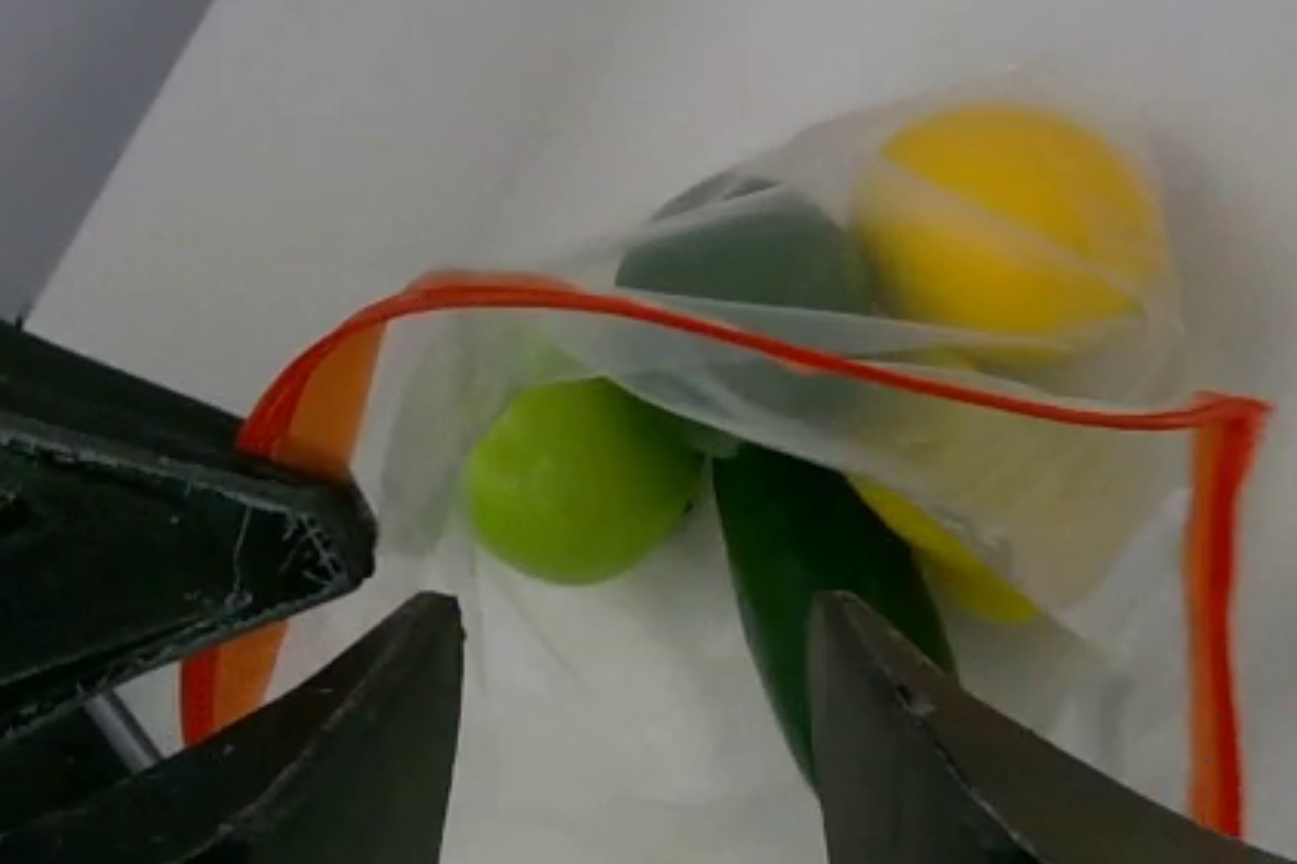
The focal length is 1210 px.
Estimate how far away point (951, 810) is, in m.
0.084
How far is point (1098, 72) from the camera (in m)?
0.352
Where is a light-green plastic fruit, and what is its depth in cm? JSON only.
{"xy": [579, 481], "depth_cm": 33.6}
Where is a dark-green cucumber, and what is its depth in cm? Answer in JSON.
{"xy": [803, 536], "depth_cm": 30.7}
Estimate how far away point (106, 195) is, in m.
0.618
